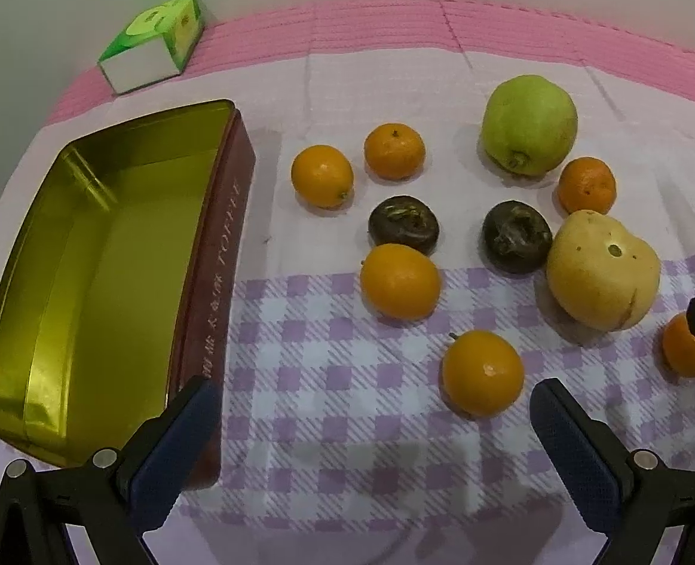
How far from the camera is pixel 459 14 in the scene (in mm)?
337

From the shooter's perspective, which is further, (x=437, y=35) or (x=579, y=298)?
(x=437, y=35)

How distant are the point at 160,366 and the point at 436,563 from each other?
181 millimetres

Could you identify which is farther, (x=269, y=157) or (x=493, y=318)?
(x=269, y=157)

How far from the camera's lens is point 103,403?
0.182 meters

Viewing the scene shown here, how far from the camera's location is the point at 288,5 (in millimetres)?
373

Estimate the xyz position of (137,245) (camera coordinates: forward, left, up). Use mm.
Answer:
(230, 149, 25)

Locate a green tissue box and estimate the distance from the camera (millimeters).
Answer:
(155,44), 292 millimeters

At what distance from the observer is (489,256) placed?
7.60 inches

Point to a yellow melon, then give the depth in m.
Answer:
[603, 271], 0.141 m

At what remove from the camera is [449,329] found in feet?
0.605

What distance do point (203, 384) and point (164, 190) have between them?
0.209 m

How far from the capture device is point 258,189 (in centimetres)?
24.0

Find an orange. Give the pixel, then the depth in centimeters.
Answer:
(483,373), 14.3 centimeters

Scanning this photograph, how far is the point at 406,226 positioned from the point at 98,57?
0.567m

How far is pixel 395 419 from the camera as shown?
6.61 inches

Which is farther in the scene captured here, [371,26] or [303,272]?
[371,26]

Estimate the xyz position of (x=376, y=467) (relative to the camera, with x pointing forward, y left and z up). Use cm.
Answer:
(15.9, -1.2, -8.8)

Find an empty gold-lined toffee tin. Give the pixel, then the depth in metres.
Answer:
[92, 274], 0.224 metres

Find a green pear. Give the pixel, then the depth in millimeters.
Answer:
[529, 125], 184 millimeters

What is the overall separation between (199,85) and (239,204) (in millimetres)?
195

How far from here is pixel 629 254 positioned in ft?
0.473
